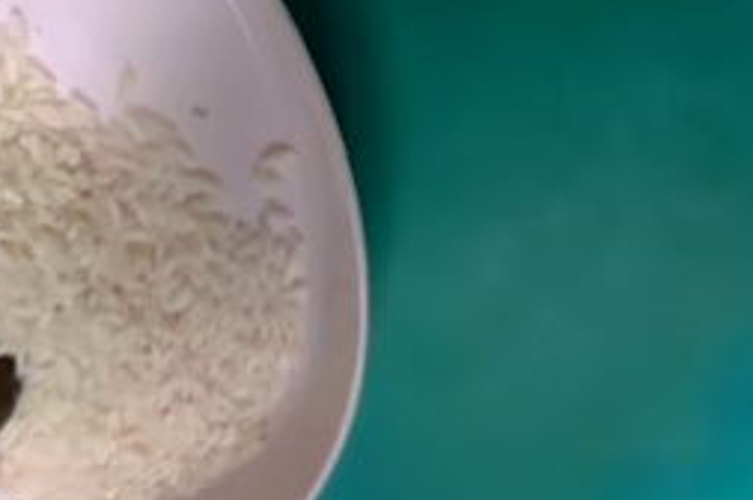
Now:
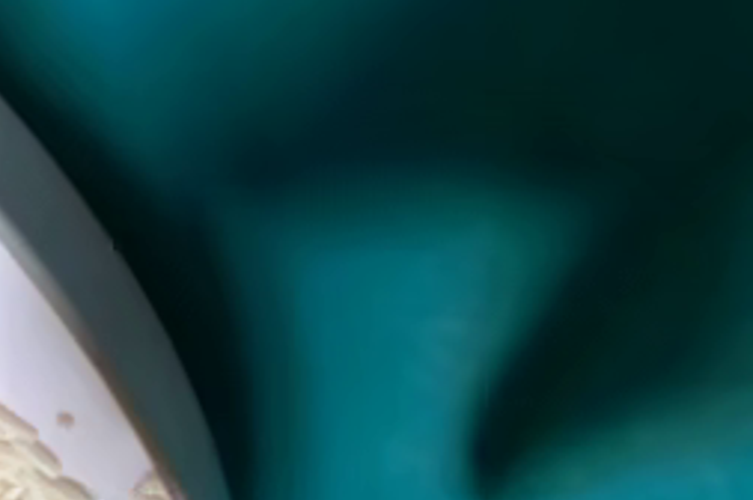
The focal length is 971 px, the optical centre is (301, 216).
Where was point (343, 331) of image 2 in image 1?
[407, 12]
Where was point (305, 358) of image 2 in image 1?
[379, 41]
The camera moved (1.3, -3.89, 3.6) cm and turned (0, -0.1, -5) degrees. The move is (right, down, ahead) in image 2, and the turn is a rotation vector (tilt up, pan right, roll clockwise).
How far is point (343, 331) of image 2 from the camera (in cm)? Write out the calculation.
Same point in image 1: (407, 12)
Lens distortion: small
Corrected for the turn = (407, 12) rotated by (0, 0.1, 5) degrees = (426, 22)
Shift in y = 22 − 331 = -309 px
Pixels from centre = 22 − 216 = -194 px
Depth = (focal length × move down − pixels from centre × move ahead) / shift = (971 × (-3.89) − (-194) × 3.6) / (-309) = (-3777.19 − (-698.4)) / (-309) = -3078.79 / (-309) = 10.0 cm
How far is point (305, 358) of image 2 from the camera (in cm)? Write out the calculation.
Same point in image 1: (379, 41)
Lens distortion: small
Corrected for the turn = (379, 41) rotated by (0, 0.1, 5) degrees = (396, 49)
Shift in y = 49 − 358 = -309 px
Pixels from centre = 49 − 216 = -167 px
Depth = (focal length × move down − pixels from centre × move ahead) / shift = (971 × (-3.89) − (-167) × 3.6) / (-309) = (-3777.19 − (-601.2)) / (-309) = -3175.99 / (-309) = 10.3 cm
